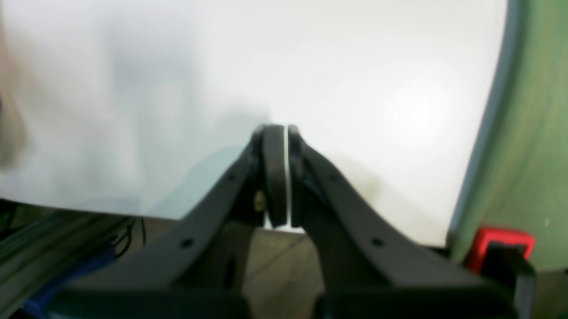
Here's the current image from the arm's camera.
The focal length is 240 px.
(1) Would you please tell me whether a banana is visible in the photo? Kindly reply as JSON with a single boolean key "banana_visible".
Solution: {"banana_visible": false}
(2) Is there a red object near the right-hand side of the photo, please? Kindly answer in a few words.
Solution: Yes, there is.
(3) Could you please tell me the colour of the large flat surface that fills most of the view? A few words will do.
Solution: White
(4) Based on this photo, what's the distance between the surface at x=61, y=229 and the table @ x=354, y=66? Give it in inches.
Solution: 15.8
